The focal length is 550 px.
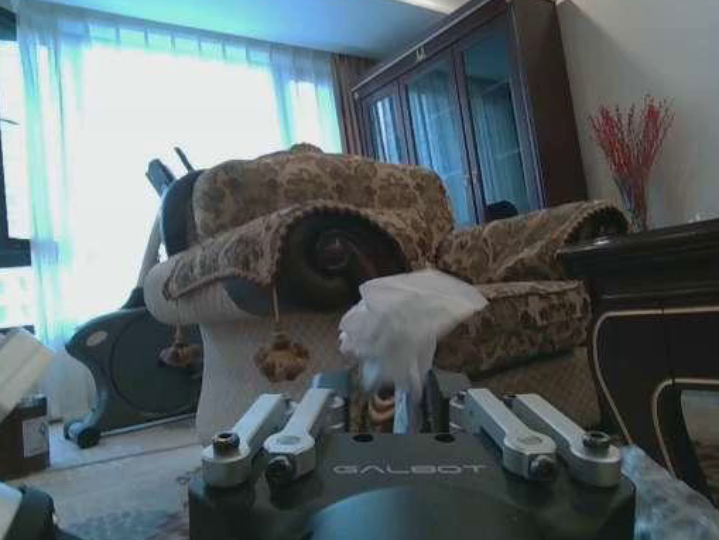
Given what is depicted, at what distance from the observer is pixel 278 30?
3.794m

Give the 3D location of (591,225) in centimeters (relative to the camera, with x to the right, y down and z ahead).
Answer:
(65.9, -12.8, 156.9)

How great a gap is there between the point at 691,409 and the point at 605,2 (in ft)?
7.645

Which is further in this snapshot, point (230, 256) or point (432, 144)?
point (432, 144)

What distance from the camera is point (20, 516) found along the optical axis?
8.99 inches

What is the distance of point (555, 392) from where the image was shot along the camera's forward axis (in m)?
1.422

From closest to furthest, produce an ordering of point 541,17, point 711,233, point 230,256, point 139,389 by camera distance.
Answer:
1. point 711,233
2. point 230,256
3. point 139,389
4. point 541,17

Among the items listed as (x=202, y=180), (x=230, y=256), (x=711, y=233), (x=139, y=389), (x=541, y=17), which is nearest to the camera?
(x=711, y=233)

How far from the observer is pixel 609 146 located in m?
2.802

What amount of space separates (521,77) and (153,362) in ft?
7.830

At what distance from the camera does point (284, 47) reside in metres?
4.092

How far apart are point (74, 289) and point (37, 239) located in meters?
0.341

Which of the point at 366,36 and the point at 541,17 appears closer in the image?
the point at 541,17

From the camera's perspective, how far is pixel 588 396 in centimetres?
148.6

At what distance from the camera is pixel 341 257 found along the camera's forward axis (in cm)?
107.9

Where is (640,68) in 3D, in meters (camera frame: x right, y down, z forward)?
(1.480, -1.063, 2.865)

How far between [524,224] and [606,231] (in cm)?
25.4

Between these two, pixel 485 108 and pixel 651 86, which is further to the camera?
pixel 485 108

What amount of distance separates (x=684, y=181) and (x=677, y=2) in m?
0.895

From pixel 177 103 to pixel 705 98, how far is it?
306.3 centimetres

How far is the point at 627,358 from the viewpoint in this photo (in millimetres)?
782

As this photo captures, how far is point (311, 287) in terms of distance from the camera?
1051 mm

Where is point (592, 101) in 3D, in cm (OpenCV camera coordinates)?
(131.7, -95.7, 309.1)
